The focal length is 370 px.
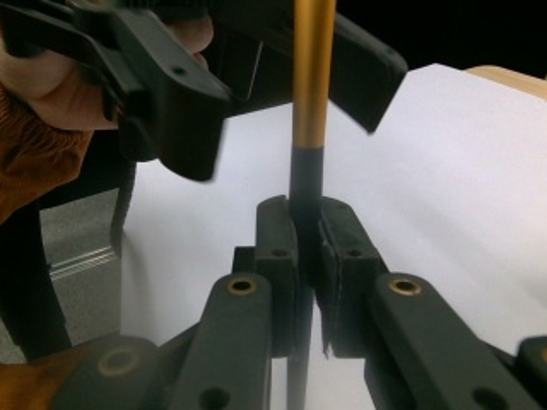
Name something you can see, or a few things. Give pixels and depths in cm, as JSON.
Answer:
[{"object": "gold ferrule", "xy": [313, 77], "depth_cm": 7.9}]

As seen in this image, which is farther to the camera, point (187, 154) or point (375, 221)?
point (375, 221)

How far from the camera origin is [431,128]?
0.423 m

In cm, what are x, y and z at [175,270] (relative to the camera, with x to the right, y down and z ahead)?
(-7.9, 5.3, 29.8)

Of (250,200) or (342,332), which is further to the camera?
(250,200)

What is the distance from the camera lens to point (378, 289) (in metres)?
0.069

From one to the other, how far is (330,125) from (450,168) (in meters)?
0.160

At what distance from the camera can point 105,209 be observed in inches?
61.27

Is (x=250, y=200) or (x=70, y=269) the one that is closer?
(x=250, y=200)

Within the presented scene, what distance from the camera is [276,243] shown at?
0.083 metres

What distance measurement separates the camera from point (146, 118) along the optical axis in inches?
3.44

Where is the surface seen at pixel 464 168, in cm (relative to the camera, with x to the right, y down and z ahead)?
(18.2, -3.5, 35.5)

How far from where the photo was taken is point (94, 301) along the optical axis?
1150mm

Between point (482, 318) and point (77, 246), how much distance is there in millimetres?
1440

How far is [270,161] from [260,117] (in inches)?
4.96

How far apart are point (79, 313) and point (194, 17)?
1.191m

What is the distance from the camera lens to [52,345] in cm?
48.7

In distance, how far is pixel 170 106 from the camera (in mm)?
76
